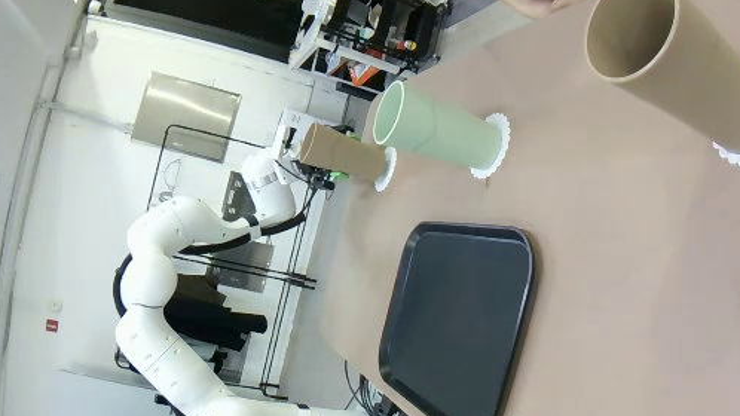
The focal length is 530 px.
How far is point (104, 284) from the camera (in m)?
4.365
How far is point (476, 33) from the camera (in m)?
2.613
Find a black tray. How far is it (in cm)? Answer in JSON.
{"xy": [449, 348], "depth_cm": 70.3}
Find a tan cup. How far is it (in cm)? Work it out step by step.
Position in the image: (327, 149)
Opposite edges: (304, 141), (385, 165)
Size in pixels = sqrt((385 - 304)^2 + (165 - 141)^2) = 84 px
Real size: about 17.2 cm
Depth = focal length * real size / size in pixels = 530 * 17.2 / 84 = 108.5 cm
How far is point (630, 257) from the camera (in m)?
0.438
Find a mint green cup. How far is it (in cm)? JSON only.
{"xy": [422, 125], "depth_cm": 64.6}
